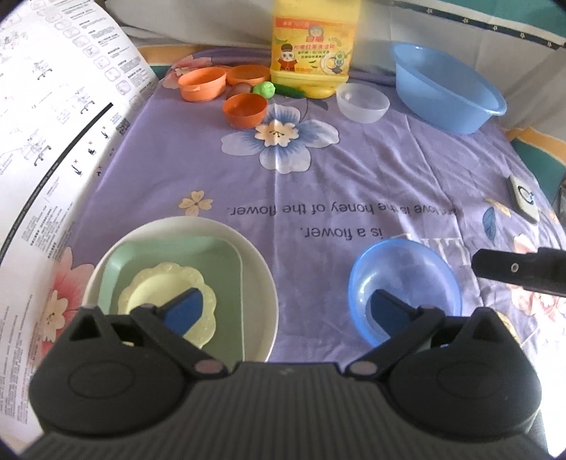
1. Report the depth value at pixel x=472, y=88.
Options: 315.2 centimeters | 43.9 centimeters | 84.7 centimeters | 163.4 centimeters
43.9 centimeters
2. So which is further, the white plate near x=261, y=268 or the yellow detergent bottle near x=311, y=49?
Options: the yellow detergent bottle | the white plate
the yellow detergent bottle
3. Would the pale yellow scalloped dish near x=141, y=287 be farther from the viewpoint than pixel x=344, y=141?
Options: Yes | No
No
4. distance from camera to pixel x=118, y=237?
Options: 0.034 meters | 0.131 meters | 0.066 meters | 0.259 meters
0.259 meters
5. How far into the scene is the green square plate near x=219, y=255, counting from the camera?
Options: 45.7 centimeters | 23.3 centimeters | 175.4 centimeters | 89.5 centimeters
23.3 centimeters
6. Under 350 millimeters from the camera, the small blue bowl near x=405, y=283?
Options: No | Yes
Yes
